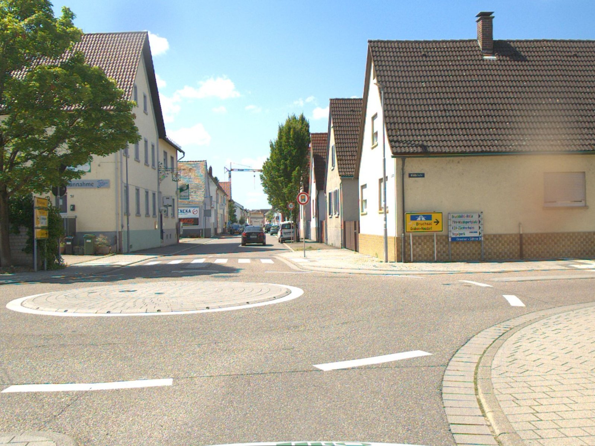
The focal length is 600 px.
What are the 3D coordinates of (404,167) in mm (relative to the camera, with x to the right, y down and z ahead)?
(3945, -1953, 22104)

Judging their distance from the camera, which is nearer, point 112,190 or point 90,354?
point 90,354

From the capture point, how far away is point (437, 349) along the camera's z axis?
7.20 m

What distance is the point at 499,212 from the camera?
22314mm

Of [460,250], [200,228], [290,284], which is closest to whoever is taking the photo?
[290,284]

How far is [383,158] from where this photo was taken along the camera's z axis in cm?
2404

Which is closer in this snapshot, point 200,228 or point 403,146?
point 403,146

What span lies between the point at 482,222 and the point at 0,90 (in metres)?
17.5

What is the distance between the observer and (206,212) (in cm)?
7207

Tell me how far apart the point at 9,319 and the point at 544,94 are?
71.0 ft

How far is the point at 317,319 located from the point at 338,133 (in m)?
29.5

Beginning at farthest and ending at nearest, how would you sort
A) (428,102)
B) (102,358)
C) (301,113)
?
(301,113) → (428,102) → (102,358)

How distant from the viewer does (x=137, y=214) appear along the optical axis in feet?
125

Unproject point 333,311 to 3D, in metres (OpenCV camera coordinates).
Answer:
(0.61, 1.42, 10.16)

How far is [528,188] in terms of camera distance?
887 inches

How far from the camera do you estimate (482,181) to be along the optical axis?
22.4 meters

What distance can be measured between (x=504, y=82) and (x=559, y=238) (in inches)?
258

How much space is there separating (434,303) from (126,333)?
5464 mm

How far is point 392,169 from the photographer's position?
75.0 ft

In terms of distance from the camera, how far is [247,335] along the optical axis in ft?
26.6

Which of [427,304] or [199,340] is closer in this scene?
[199,340]

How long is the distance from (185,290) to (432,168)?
1255cm

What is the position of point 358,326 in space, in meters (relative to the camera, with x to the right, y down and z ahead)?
(0.89, 1.44, 8.79)
